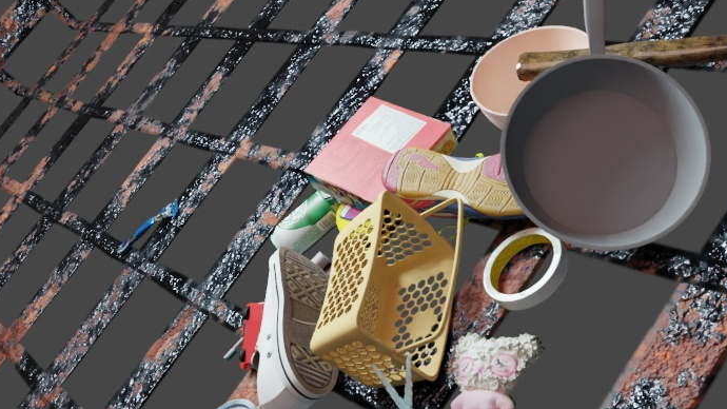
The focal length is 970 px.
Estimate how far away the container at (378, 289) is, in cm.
102.7
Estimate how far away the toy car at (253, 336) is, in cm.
123.1
